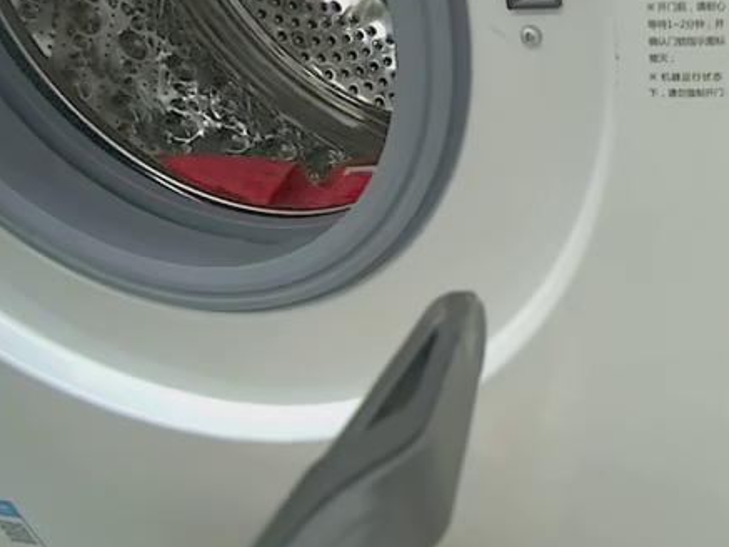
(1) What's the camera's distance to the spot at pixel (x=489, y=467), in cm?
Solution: 42.1 centimetres.
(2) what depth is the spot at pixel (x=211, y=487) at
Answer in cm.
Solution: 51.7 centimetres.
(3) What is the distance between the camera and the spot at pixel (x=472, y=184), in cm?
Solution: 35.4 centimetres.
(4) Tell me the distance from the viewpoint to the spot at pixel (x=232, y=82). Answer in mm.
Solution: 731 millimetres.
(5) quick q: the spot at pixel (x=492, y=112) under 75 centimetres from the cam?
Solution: Yes.
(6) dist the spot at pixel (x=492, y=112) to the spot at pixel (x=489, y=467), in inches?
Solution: 7.5 inches.
